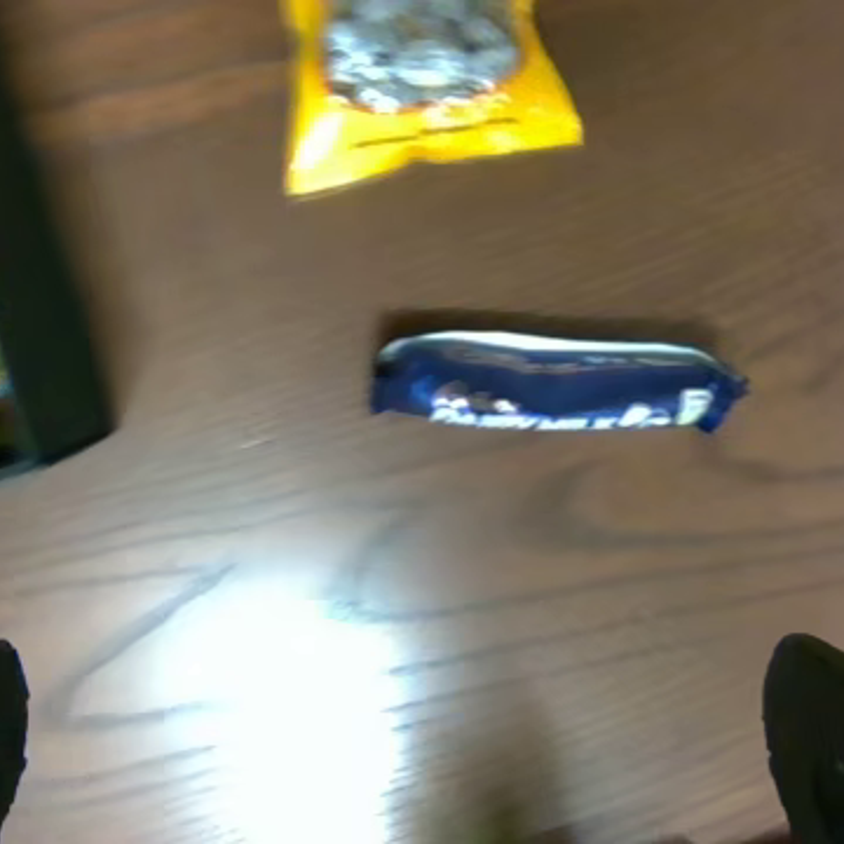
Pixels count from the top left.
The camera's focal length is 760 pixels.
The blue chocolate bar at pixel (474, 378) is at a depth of 301 mm.
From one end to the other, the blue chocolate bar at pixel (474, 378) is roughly 145 mm.
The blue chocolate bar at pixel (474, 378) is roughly 37 mm across.
